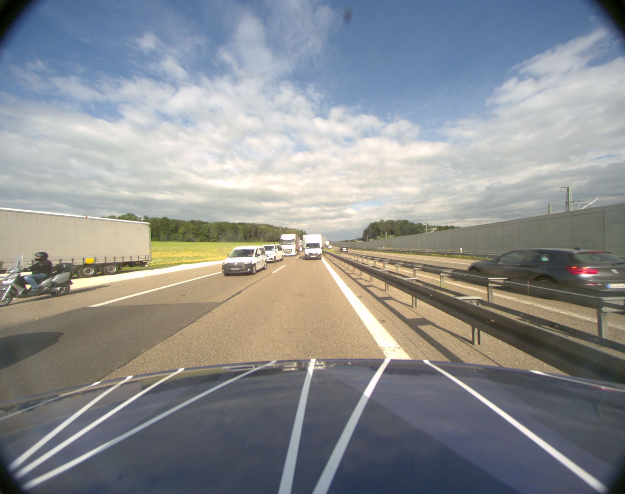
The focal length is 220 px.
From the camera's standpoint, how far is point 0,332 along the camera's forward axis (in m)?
4.93

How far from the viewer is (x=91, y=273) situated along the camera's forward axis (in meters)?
14.6

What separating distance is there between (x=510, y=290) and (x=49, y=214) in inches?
846

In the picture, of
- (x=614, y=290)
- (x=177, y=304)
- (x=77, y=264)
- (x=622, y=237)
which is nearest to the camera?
(x=614, y=290)

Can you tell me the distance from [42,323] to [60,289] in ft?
12.1

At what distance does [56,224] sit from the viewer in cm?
1300

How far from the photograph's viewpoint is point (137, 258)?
57.0 feet

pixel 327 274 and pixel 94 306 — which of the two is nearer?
pixel 94 306

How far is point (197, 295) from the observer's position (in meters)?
8.20

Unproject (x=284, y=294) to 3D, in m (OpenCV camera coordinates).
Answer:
(-1.06, 1.62, 7.84)

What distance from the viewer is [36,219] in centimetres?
1221

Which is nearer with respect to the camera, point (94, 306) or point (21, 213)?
point (94, 306)

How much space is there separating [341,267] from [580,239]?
2327cm

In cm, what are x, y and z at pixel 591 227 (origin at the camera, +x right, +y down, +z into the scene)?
(2494, -200, 1969)

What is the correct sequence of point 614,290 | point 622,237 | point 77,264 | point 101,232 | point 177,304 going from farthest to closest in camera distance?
point 622,237 > point 101,232 > point 77,264 > point 177,304 > point 614,290

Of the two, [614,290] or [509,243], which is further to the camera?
[509,243]

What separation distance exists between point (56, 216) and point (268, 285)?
14142 millimetres

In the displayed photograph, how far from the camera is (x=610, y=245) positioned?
18488 millimetres

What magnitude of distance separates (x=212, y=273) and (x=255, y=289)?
27.4 ft

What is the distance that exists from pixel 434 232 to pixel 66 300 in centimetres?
4974

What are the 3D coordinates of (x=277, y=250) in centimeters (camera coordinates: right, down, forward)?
(-383, 13, 2323)

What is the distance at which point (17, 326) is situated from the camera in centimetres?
526

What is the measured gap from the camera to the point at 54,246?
12843 millimetres
